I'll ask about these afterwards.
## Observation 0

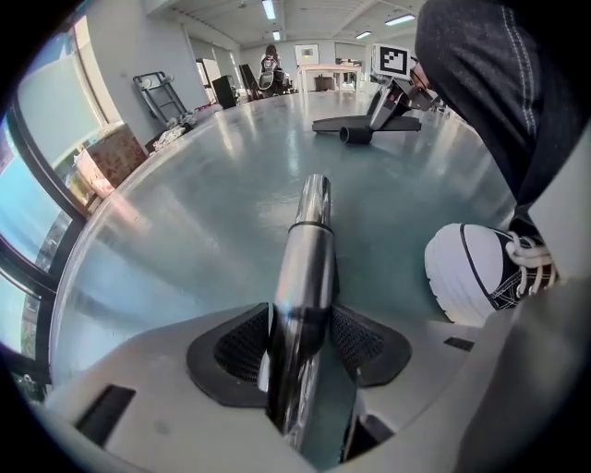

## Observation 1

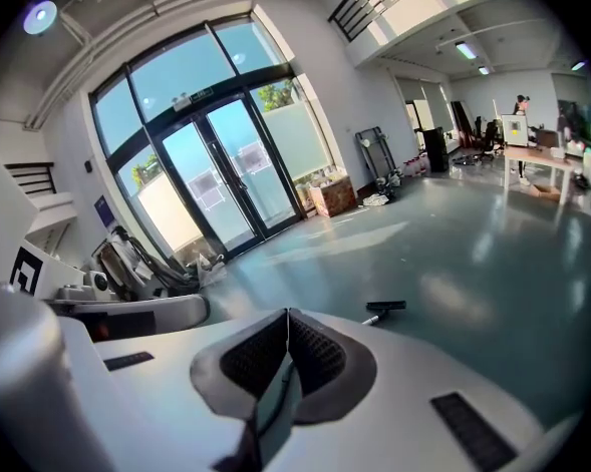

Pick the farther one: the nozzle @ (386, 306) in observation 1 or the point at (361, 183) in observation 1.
the point at (361, 183) in observation 1
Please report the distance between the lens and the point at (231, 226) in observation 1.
about 240.3 cm
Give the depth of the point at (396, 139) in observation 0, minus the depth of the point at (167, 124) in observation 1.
-126.2 cm
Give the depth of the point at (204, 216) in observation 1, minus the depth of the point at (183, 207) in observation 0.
198.1 cm
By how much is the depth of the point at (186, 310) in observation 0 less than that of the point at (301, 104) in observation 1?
205.1 cm
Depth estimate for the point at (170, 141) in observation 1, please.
about 166.6 cm
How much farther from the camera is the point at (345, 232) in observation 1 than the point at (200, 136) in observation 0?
122.2 cm
